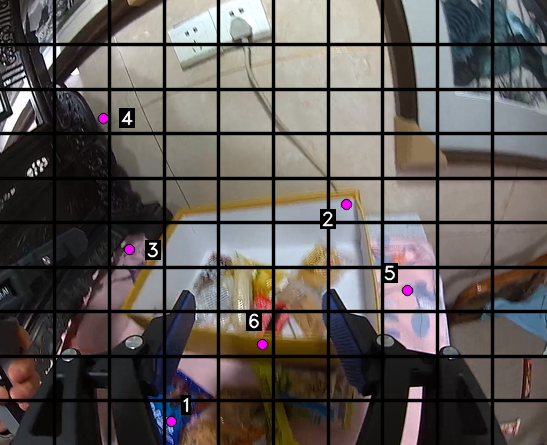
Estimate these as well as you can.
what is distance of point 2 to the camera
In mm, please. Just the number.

361

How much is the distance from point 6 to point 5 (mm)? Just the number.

243

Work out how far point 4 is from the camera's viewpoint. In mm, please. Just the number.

431

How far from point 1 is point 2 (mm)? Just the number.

401

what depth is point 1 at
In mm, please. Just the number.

207

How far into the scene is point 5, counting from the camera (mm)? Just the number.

322

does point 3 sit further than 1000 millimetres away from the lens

no

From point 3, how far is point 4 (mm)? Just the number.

356

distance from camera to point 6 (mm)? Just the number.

221

